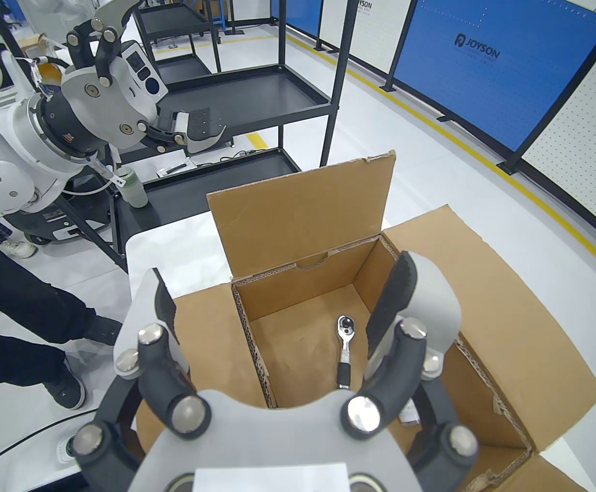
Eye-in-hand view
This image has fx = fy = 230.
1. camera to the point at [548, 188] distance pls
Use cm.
That's 169.6cm.
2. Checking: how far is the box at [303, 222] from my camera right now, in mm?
Estimated at 294mm.
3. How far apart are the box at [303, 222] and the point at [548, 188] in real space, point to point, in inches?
About 94.5in apart.
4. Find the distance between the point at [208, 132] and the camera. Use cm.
It's about 23.4cm away.
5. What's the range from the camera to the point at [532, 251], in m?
1.370m from the camera.
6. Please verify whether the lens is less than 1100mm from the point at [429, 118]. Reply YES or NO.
NO
